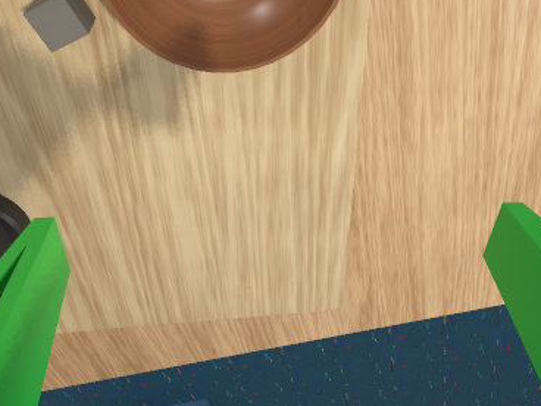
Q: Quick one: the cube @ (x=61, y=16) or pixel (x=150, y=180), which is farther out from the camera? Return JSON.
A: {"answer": "pixel (x=150, y=180)"}
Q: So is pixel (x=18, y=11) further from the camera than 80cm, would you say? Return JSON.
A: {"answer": false}
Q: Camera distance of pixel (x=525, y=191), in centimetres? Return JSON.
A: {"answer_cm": 49.4}
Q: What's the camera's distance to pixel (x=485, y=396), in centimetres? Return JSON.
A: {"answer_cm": 217.4}
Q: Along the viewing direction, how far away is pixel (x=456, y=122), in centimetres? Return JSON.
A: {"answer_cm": 43.5}
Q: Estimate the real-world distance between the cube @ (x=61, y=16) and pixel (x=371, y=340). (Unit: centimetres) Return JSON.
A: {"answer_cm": 171.6}
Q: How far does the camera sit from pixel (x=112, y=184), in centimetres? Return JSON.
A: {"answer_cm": 43.7}
